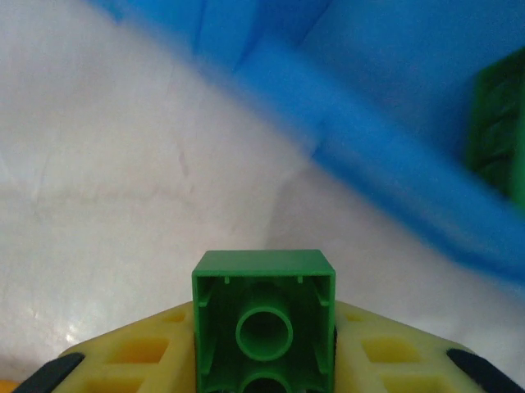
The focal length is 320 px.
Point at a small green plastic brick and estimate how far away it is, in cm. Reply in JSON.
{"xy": [265, 325], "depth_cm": 8.2}
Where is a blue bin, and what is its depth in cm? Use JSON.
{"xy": [367, 75], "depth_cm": 13.9}
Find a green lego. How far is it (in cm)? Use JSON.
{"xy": [496, 143], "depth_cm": 12.3}
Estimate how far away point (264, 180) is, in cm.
14.1
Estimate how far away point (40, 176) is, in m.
0.140
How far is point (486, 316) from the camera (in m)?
0.142
